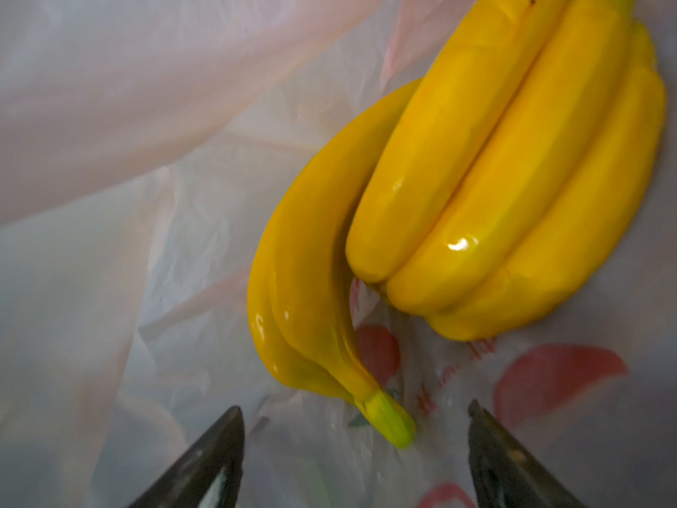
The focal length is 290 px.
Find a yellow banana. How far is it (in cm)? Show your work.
Position in the image: (487, 56)
Edge pixels: (408, 105), (479, 149)
Size in the image = √((479 − 408)² + (149 − 105)²) = 84 px
Real size ≈ 2.9 cm
Distance = focal length × real size ÷ size in the image = 290 × 2.9 ÷ 84 = 10.0 cm
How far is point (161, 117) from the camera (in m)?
0.306
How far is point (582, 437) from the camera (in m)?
0.112
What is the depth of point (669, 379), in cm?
10.1
